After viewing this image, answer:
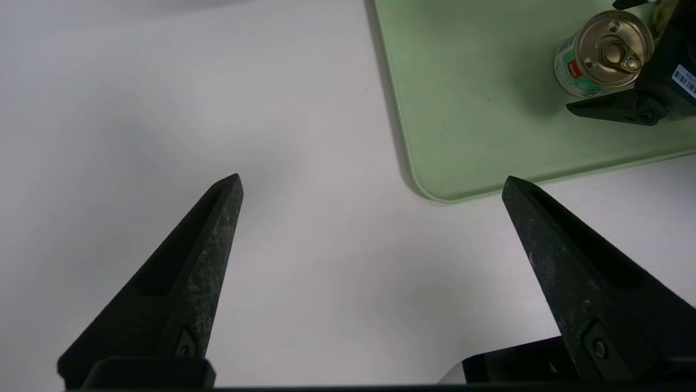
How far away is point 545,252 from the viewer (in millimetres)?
100

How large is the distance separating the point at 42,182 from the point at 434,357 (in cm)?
39.6

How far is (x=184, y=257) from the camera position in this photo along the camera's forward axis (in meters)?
0.086

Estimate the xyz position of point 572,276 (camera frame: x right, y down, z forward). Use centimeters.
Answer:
(5.6, 1.9, 8.6)

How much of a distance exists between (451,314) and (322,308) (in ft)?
0.389

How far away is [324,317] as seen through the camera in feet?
1.048

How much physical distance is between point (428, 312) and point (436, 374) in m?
0.057

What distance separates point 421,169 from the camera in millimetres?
324

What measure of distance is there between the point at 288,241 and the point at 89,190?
0.624 ft

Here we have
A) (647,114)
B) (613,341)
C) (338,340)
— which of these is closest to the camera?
(613,341)

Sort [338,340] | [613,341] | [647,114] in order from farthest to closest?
1. [338,340]
2. [647,114]
3. [613,341]

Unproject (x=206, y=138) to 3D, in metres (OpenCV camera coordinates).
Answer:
(-0.131, -0.056, 0.324)

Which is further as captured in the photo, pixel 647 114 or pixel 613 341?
pixel 647 114

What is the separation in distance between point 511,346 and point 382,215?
170mm

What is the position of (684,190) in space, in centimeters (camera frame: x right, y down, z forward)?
(31.8, -0.7, 32.7)

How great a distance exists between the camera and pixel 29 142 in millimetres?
322

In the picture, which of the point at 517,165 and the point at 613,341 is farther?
the point at 517,165

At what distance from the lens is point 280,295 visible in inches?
12.59

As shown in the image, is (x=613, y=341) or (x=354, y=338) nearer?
(x=613, y=341)

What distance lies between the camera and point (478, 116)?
12.83 inches

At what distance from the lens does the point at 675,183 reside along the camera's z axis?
1.074ft

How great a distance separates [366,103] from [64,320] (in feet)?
1.118

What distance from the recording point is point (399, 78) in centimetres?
32.6
